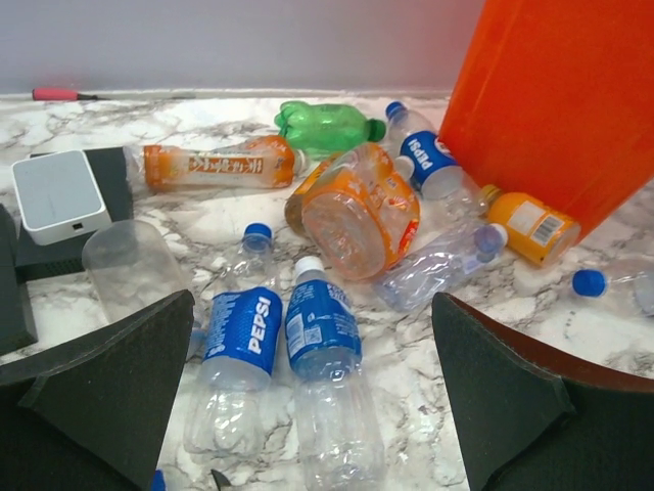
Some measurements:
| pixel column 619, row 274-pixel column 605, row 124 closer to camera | pixel column 605, row 124 |
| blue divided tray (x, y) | blue divided tray not visible |
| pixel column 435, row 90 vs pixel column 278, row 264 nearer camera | pixel column 278, row 264 |
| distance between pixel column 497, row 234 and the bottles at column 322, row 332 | 26 centimeters |
